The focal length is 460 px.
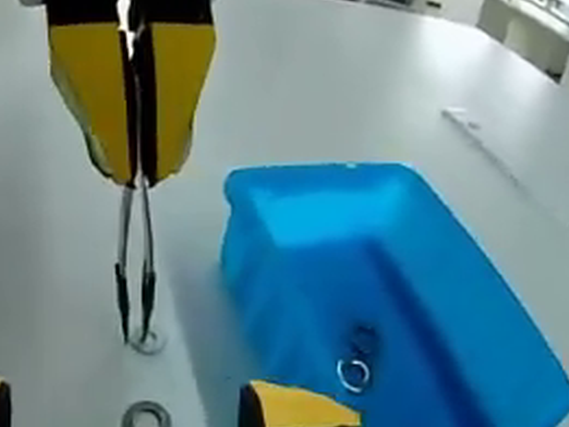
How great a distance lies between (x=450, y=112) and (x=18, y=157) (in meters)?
0.454

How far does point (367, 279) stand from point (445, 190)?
0.150 metres

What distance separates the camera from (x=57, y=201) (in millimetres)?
239

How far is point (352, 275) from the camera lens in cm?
26.0

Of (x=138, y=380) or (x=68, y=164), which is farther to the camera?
(x=68, y=164)

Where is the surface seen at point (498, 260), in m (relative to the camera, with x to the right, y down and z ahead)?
(0.163, 0.036, 0.317)

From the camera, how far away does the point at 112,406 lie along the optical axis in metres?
0.163

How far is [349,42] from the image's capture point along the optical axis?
622 mm

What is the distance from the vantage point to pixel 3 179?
0.778 ft

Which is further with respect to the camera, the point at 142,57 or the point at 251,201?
the point at 251,201

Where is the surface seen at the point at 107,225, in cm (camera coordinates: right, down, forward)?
(-9.5, 0.7, 23.6)

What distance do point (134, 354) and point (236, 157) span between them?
6.76 inches

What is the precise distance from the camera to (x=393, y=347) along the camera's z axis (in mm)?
228

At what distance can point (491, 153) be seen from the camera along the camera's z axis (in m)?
0.456

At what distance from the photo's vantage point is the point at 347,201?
25.8 centimetres

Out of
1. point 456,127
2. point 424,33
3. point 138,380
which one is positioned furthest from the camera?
point 424,33

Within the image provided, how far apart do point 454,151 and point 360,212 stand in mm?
217
